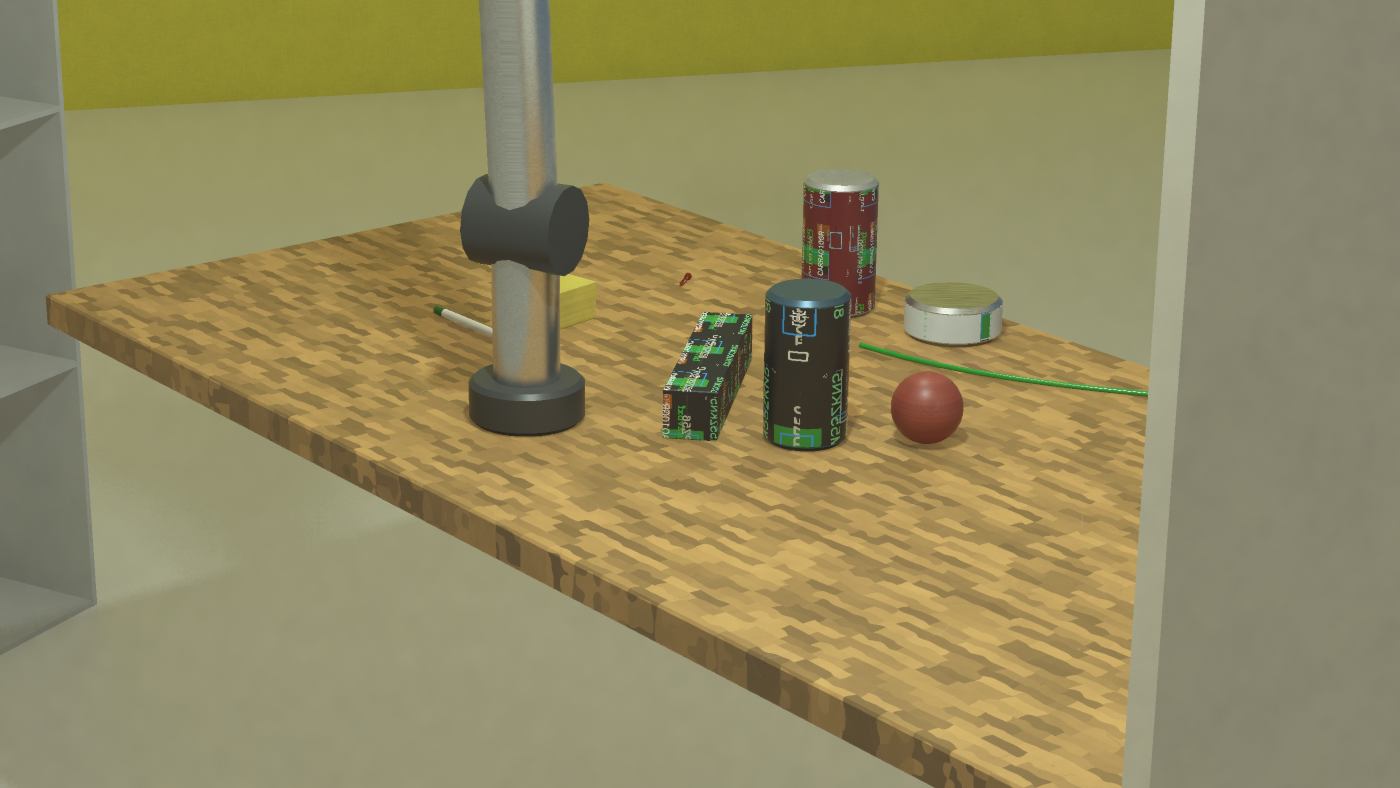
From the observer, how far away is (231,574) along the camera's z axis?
3.50 metres

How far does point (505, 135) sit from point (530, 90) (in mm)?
40

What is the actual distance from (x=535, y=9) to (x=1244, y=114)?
2.549ft

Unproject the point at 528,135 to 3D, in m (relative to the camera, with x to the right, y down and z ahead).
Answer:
(-0.130, -0.196, 2.133)

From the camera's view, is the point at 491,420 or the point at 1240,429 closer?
the point at 1240,429

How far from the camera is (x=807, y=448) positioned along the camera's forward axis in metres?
2.17

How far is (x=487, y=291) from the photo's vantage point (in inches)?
100.75

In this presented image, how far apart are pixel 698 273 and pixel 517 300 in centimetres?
46.0

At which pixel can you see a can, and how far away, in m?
(806,364), 2.150 m

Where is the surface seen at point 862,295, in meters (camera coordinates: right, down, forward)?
(0.144, -0.087, 2.488)

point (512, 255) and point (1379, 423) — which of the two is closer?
point (1379, 423)

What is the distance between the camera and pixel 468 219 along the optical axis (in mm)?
2170

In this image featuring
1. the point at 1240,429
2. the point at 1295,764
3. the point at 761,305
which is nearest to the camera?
the point at 1240,429

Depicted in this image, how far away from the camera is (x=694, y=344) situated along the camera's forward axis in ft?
7.52

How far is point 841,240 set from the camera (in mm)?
2464

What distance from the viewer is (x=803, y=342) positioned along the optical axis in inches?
84.41

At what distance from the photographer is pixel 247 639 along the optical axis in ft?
10.88

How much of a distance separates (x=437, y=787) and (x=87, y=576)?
2.155ft
